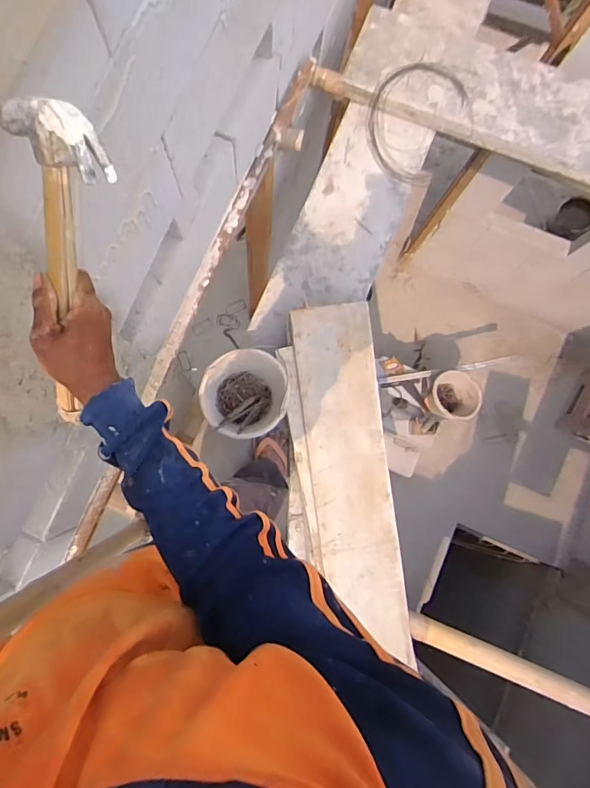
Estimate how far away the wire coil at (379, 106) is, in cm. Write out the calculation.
Edges: (416, 61), (416, 182)
Physical span ~ 40.2 cm
Apparent span = 182 - 61 = 121 px
Focal length ~ 470 px
Distance = focal length * physical span / apparent span = 470 * 40.2 / 121 = 156.1 cm
